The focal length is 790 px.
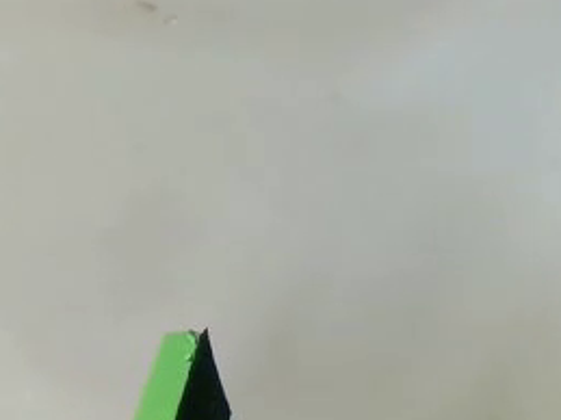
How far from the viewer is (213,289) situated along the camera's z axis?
34.3 cm

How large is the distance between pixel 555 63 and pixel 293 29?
0.369ft

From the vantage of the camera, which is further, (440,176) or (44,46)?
(44,46)

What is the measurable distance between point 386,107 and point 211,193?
0.277 ft

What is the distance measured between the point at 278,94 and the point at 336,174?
43 millimetres

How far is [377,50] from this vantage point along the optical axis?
1.060 ft

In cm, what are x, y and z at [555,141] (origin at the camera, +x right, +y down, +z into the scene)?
(11.3, -2.7, 30.8)

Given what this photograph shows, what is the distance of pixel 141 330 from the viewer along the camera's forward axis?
351 millimetres

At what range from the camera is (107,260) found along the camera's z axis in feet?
1.158

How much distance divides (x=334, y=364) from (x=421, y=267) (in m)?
0.056

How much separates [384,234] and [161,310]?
0.345 ft

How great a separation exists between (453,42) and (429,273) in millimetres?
97

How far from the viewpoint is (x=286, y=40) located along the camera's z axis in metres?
0.331

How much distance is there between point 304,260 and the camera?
33.3cm

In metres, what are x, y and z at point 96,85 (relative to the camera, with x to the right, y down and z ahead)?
(-0.085, -0.055, 0.351)

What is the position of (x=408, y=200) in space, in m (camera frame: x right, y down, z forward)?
(0.053, -0.004, 0.323)

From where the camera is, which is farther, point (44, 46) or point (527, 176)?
point (44, 46)

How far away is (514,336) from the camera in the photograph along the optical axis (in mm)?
315

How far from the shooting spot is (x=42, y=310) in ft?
1.186

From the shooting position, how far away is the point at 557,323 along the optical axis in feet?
1.019
